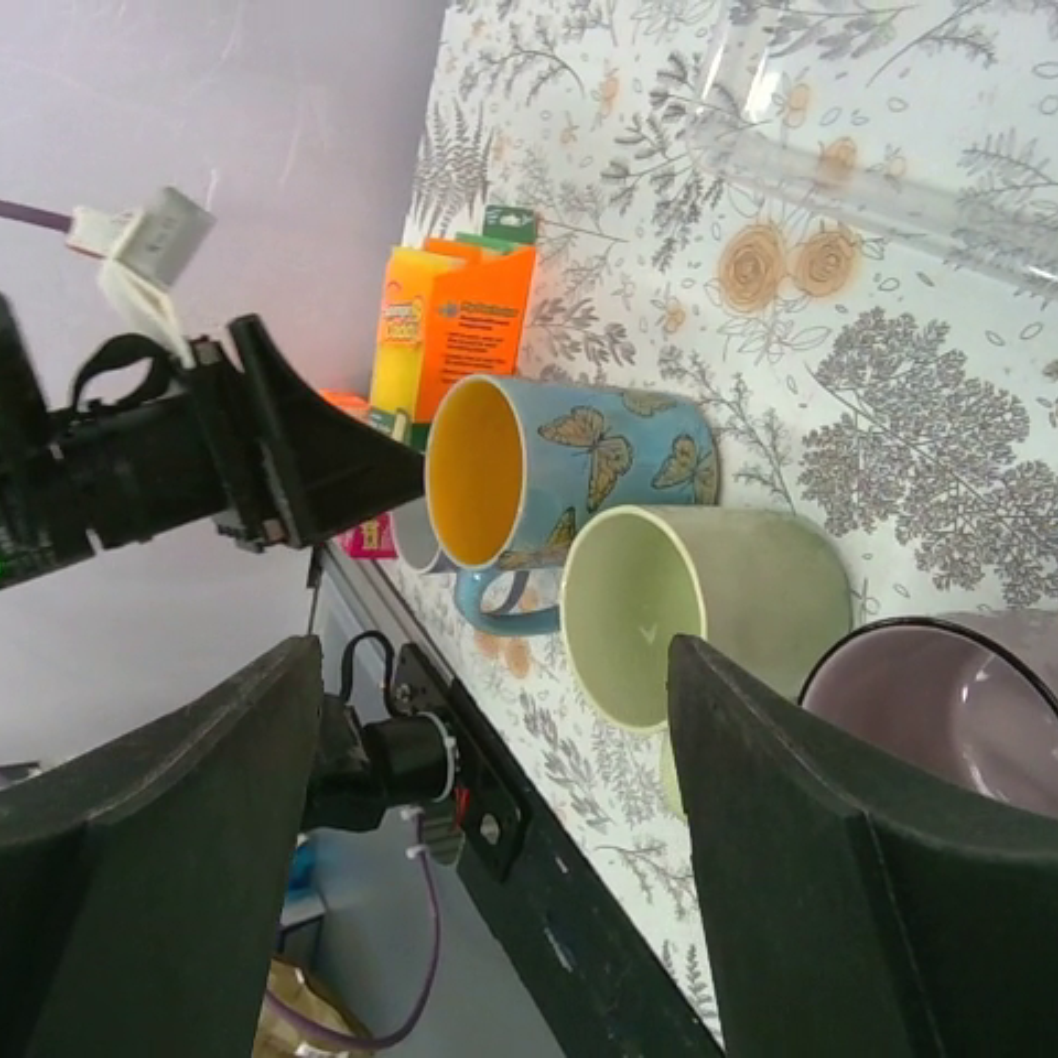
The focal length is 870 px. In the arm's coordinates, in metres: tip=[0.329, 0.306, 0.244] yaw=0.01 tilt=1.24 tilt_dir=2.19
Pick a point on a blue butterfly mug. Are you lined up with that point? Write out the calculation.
Blue butterfly mug: at (527, 457)
Going straight down, the gripper lands at: (1002, 614)
Error right in the picture ≈ -0.165 m
Error up in the picture ≈ 0.055 m
Picture right, in the arm's axes = (cos(yaw), sin(yaw)) = (cos(0.01), sin(0.01)) = (1.000, 0.010)
Picture up, in the arm's axes = (-sin(yaw), cos(yaw)) = (-0.010, 1.000)
Move = error right × picture right + error up × picture up = -0.165 × (1.000, 0.010) + 0.055 × (-0.010, 1.000) = (-0.166, 0.053) m
Goal = tip + move = (0.329, 0.306) + (-0.166, 0.053) = (0.163, 0.359) m
Length of the move = √((-0.166)² + 0.053²) = 0.174 m
Lined up (within 0.02 m)? 0.174 ≥ 0.02, so no
